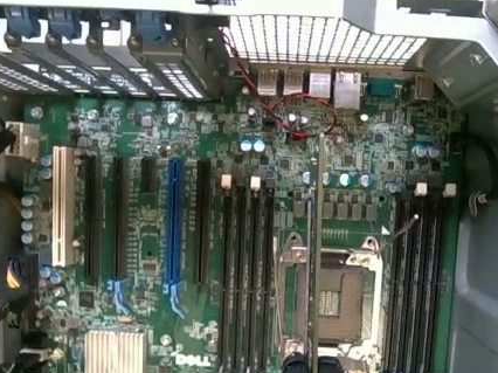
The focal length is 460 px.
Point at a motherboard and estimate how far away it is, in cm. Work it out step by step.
Pixel: (168, 211)
Endpoints: (38, 283), (454, 259)
Apparent size = sqrt((454 - 38)^2 + (283 - 259)^2) = 417 px
Physical size: about 30.6 cm
Depth = focal length * physical size / apparent size = 460 * 30.6 / 417 = 33.8 cm
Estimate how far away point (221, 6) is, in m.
0.182
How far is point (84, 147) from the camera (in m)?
0.336
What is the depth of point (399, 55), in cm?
27.1
